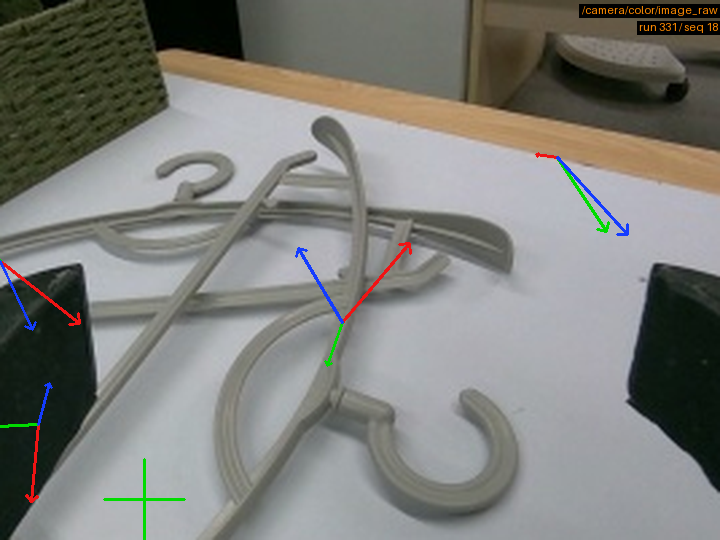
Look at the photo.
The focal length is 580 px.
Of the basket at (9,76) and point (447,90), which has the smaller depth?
the basket at (9,76)
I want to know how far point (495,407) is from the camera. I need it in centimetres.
27.4 centimeters
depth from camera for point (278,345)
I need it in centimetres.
31.6 centimeters
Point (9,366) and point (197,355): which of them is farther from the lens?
point (197,355)
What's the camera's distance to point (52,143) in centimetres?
45.7 centimeters
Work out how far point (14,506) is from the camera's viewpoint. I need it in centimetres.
6.9 centimeters
